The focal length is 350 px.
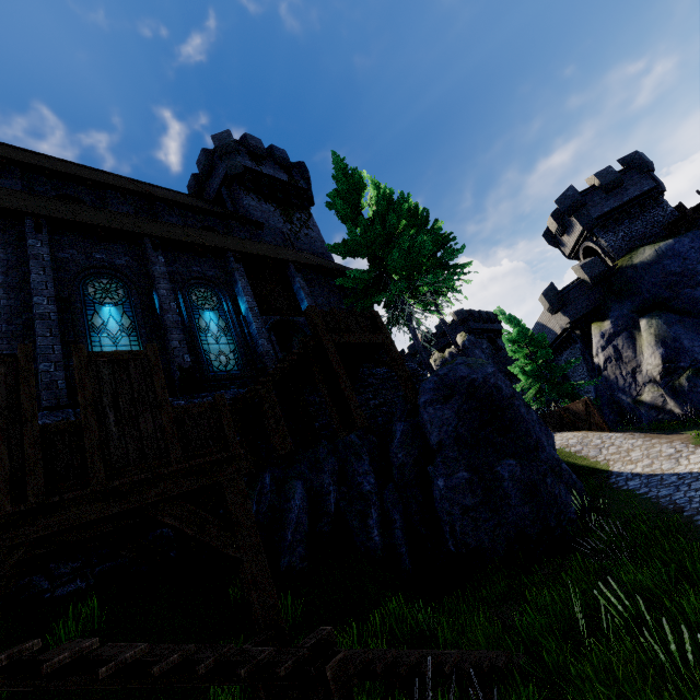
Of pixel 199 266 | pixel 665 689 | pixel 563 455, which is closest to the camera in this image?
pixel 665 689

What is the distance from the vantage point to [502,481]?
34.4ft

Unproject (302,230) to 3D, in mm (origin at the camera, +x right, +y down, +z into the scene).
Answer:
(-3403, -8565, 25031)

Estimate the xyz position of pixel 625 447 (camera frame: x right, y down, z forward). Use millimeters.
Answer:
(12372, 4403, 15742)

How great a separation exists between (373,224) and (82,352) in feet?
42.1

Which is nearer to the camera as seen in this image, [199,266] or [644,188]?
[199,266]

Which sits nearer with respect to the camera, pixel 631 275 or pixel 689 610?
pixel 689 610

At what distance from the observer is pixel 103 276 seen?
1084cm

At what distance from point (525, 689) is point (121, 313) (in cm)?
1231

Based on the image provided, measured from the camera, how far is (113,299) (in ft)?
34.9

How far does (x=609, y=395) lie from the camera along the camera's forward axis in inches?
973

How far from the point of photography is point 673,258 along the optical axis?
22016 mm

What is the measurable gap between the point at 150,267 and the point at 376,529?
10.9m

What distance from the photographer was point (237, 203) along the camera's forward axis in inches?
924

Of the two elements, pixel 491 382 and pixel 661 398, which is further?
pixel 661 398

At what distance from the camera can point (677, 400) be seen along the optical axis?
19.0m

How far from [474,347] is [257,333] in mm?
11176

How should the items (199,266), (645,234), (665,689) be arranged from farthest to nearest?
(645,234) > (199,266) > (665,689)

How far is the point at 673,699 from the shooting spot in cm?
382

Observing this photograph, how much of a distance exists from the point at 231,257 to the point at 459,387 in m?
10.0

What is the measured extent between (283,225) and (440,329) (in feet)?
86.9

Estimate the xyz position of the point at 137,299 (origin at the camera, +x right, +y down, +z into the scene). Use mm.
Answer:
(-6710, -1604, 11039)

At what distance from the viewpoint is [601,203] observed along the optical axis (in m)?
26.8
